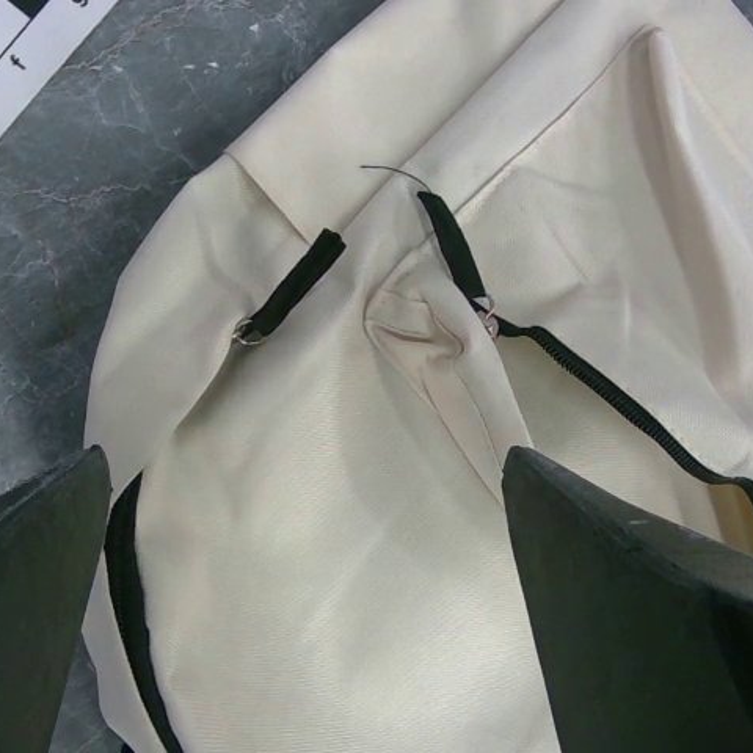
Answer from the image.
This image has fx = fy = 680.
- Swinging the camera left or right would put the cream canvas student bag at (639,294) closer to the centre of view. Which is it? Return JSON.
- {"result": "right"}
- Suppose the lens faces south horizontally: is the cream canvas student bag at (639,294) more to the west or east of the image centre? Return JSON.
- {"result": "west"}
